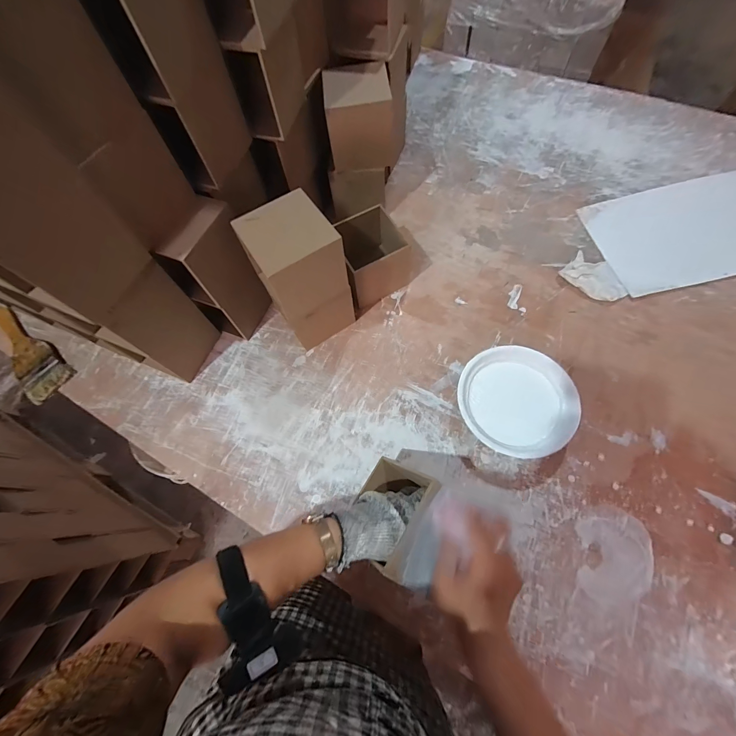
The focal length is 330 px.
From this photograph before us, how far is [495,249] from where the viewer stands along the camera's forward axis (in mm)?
681

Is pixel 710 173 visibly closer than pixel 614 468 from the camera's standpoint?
No

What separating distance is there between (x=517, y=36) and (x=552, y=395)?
1.821 meters

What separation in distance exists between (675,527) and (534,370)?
28.6 centimetres

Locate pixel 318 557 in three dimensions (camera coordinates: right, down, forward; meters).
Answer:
(-0.050, 0.189, 0.331)

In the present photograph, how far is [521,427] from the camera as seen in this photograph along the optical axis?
1.726 ft

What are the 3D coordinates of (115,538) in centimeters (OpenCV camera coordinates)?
(-72.6, 49.1, 95.8)

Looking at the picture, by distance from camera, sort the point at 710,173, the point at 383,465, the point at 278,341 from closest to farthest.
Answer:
the point at 383,465, the point at 278,341, the point at 710,173

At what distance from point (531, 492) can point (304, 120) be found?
69.9cm

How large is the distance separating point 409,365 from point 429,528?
0.961 ft

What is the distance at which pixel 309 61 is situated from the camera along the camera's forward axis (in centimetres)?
52.7

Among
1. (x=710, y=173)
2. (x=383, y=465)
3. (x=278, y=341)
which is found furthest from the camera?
(x=710, y=173)

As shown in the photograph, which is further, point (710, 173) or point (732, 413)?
point (710, 173)

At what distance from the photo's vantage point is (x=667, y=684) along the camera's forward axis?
406 millimetres

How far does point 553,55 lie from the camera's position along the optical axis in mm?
1462

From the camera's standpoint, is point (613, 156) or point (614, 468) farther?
point (613, 156)

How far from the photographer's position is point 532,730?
10.42 inches

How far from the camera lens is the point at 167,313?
52.7 cm

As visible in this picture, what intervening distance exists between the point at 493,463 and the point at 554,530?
11.8 cm

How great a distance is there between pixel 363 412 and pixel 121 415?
43.1 cm

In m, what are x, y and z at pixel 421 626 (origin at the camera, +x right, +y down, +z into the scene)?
(0.072, 0.346, 0.446)

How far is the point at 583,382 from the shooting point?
563mm

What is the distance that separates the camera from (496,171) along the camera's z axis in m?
0.762
